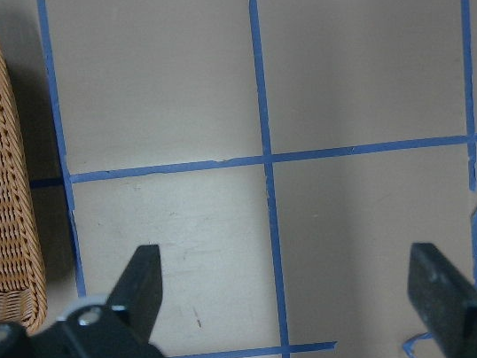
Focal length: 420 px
How far laterally do the gripper fingers have to travel to be aligned with the yellow basket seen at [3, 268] (inches)?
Left 12.0 in.

image from the wrist: is it up or down to get on the yellow basket
Down.

fingertips to the yellow basket, forward component along the tool axis only (inches)?
11.1 in.

